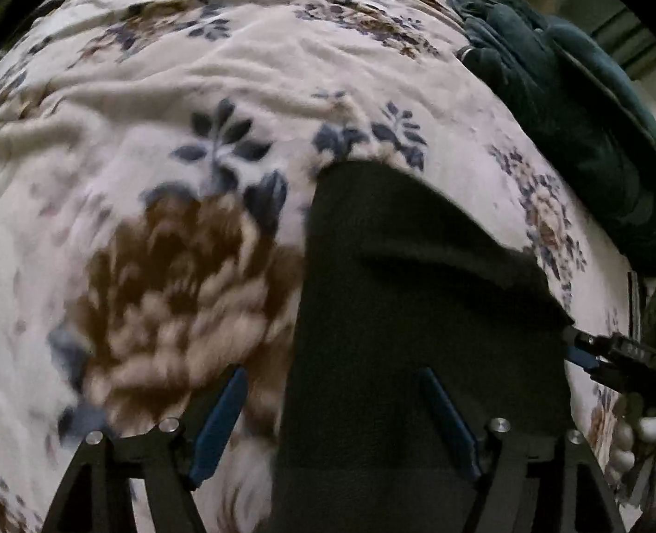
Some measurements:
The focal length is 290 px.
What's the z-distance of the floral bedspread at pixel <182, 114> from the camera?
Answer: ~16.0 cm
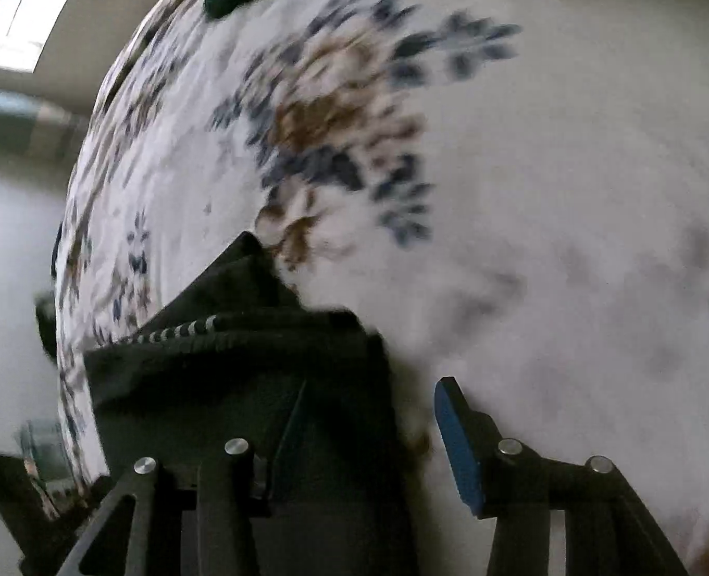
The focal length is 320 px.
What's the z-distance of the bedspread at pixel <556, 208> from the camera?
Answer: ~10.5 cm
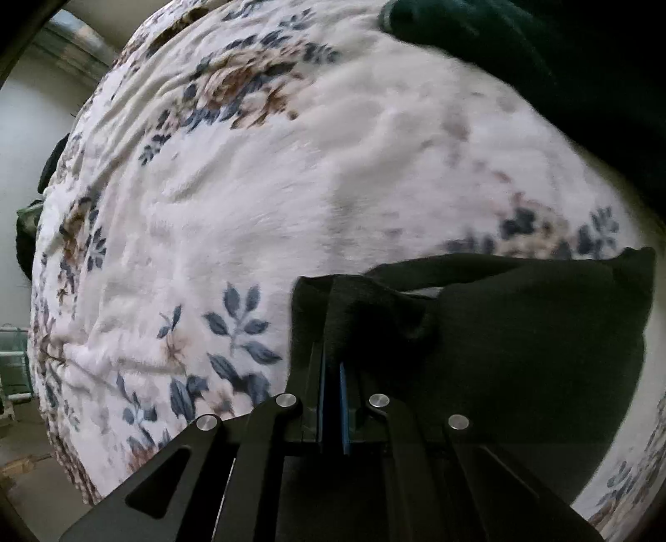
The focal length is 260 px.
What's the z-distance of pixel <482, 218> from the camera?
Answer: ~14.3 cm
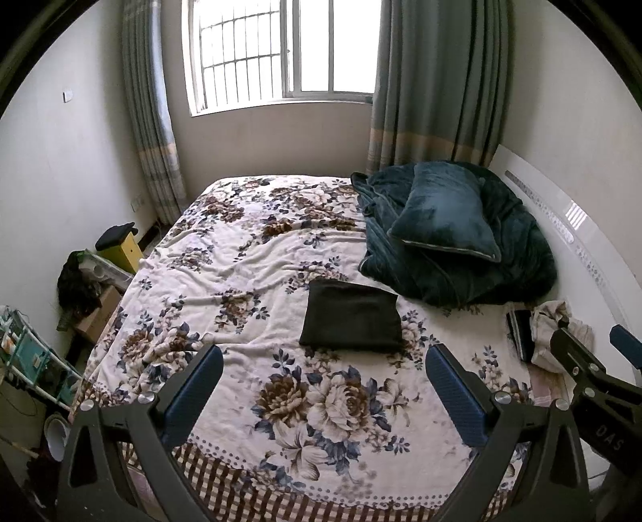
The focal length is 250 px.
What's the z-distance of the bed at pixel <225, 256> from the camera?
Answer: ~89.1 cm
